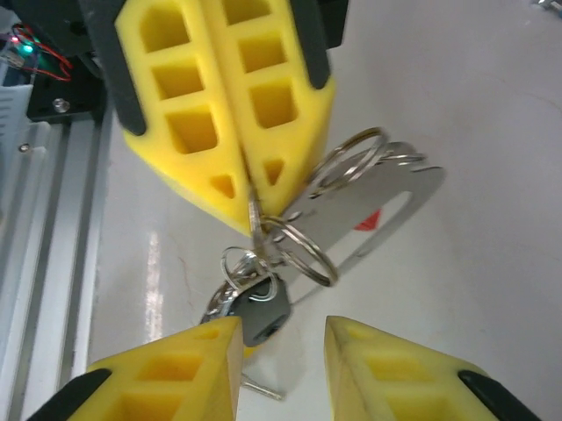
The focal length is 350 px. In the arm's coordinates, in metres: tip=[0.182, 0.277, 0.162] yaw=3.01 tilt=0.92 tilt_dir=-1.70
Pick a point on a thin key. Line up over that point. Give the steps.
Thin key: pixel (247, 381)
Where the gripper would land: (283, 359)
Gap right in the image ≈ -0.023 m
Gap up in the image ≈ -0.014 m
Image right, in the arm's axes = (cos(yaw), sin(yaw)) = (cos(3.01), sin(3.01)) = (-0.991, 0.131)
Image up, in the arm's axes = (-sin(yaw), cos(yaw)) = (-0.131, -0.991)
Move = gap right × image right + gap up × image up = -0.023 × (-0.991, 0.131) + (-0.014) × (-0.131, -0.991) = (0.025, 0.011) m
New position = tip + move = (0.182, 0.277) + (0.025, 0.011) = (0.207, 0.288) m
Length of the move = √(0.025² + 0.011²) = 0.027 m
Lined up to begin with (within 0.02 m)? 0.027 ≥ 0.02, so no
